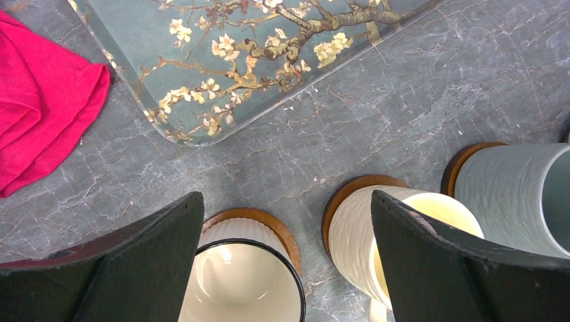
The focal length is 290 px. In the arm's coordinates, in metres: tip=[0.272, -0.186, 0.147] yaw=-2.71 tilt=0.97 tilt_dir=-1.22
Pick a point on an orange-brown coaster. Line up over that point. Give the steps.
Orange-brown coaster: pixel (258, 215)
Spot straight below the gripper: (269, 192)
Gap right in the image ≈ -0.011 m
Gap up in the image ≈ -0.021 m
Image right, in the arm's axes = (cos(yaw), sin(yaw)) = (cos(-2.71), sin(-2.71)) = (-0.908, -0.418)
Image up, in the arm's axes = (-sin(yaw), cos(yaw)) = (0.418, -0.908)
Move = gap right × image right + gap up × image up = -0.011 × (-0.908, -0.418) + (-0.021) × (0.418, -0.908) = (0.001, 0.024) m
Target = tip + move = (0.272, -0.186) + (0.001, 0.024) = (0.273, -0.162) m
Distance to move = √(0.001² + 0.024²) = 0.024 m
Lined up to begin with (within 0.02 m)? 0.024 ≥ 0.02, so no
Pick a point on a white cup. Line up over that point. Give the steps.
White cup: pixel (244, 288)
Spot straight below the gripper: (269, 192)
Gap right in the image ≈ -0.024 m
Gap up in the image ≈ -0.087 m
Image right, in the arm's axes = (cos(yaw), sin(yaw)) = (cos(-2.71), sin(-2.71)) = (-0.908, -0.418)
Image up, in the arm's axes = (-sin(yaw), cos(yaw)) = (0.418, -0.908)
Move = gap right × image right + gap up × image up = -0.024 × (-0.908, -0.418) + (-0.087) × (0.418, -0.908) = (-0.015, 0.089) m
Target = tip + move = (0.272, -0.186) + (-0.015, 0.089) = (0.257, -0.097) m
Distance to move = √((-0.015)² + 0.089²) = 0.090 m
Lined up to begin with (within 0.02 m)? 0.090 ≥ 0.02, so no
